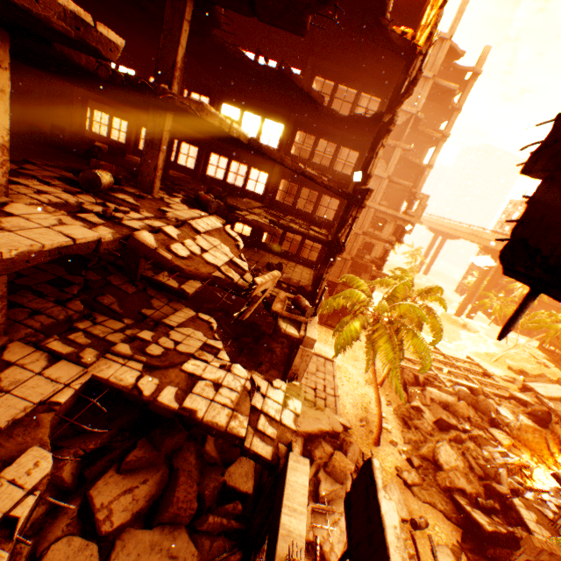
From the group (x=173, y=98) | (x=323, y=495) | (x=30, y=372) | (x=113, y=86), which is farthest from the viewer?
(x=323, y=495)

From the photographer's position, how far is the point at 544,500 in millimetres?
14836

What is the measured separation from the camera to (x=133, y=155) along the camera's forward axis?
1922 cm

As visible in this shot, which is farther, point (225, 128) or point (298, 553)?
point (225, 128)

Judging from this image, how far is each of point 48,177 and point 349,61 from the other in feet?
50.2

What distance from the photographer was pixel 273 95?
14.5 meters

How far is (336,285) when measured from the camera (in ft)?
113

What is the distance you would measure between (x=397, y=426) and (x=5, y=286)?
24496mm

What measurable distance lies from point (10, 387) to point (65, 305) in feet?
10.3

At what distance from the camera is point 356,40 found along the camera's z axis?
1274cm

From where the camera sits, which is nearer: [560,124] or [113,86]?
[560,124]

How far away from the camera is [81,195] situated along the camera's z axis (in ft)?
22.7

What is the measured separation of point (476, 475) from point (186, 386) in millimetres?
22009

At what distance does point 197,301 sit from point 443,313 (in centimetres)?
6980

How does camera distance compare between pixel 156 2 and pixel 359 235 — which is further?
pixel 359 235

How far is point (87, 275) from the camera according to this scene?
31.5ft

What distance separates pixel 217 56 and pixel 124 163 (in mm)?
6940

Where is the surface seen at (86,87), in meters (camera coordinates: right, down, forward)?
(-7.58, -7.55, 10.95)

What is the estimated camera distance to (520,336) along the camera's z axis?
68.0 m

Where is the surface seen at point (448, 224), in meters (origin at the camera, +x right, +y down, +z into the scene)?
(44.96, -14.91, 75.12)

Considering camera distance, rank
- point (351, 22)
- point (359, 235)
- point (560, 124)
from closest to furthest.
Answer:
point (560, 124) < point (351, 22) < point (359, 235)

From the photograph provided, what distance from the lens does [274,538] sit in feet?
14.7

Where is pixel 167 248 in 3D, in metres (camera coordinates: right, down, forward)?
(-2.51, -0.71, 6.24)
